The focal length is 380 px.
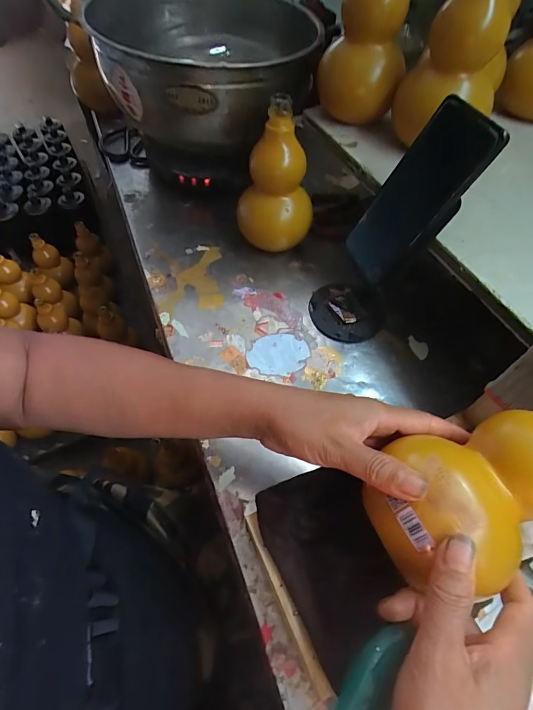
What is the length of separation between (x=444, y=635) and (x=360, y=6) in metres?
0.545

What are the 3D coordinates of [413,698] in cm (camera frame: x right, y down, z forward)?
(6.9, 16.1, 17.6)

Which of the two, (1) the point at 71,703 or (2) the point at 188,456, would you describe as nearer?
(1) the point at 71,703

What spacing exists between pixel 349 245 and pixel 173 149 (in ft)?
1.067

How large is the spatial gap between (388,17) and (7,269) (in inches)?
39.21

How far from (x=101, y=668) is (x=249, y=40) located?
2.294 ft

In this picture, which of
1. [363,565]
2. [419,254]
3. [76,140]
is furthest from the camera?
[76,140]

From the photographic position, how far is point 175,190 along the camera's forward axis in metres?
0.574

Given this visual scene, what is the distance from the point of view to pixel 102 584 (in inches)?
11.05

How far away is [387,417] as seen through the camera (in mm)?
264

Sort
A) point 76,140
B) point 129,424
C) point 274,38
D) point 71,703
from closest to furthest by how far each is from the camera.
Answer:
point 71,703, point 129,424, point 274,38, point 76,140

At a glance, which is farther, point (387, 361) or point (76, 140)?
point (76, 140)

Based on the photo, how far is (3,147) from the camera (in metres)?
1.176

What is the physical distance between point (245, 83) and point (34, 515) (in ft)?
1.557

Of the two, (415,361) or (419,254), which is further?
(415,361)

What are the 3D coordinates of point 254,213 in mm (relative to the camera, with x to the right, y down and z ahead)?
(-16, -191, 511)

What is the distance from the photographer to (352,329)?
17.79 inches

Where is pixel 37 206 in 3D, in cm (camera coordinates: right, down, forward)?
(-63.1, -41.0, 104.7)

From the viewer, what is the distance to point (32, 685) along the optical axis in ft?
0.571

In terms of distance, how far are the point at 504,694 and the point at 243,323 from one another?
1.200ft

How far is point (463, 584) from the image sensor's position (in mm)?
193

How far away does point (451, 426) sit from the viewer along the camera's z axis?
0.899 ft

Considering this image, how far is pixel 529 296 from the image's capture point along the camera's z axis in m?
0.326
